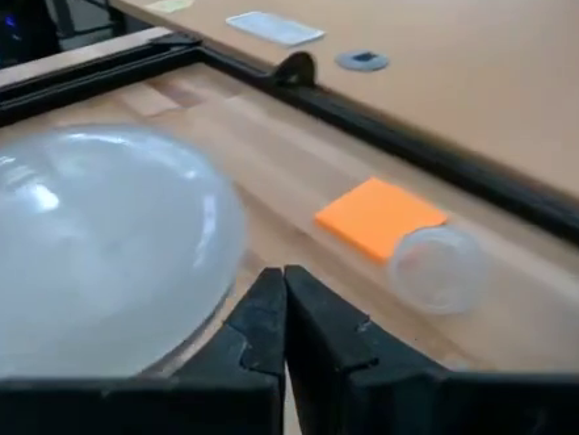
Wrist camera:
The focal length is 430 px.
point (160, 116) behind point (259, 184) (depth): 0.095 m
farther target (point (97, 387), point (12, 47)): point (12, 47)
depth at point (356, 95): 0.546 m
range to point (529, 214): 0.359 m
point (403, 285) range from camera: 0.290 m
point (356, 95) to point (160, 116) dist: 0.242 m
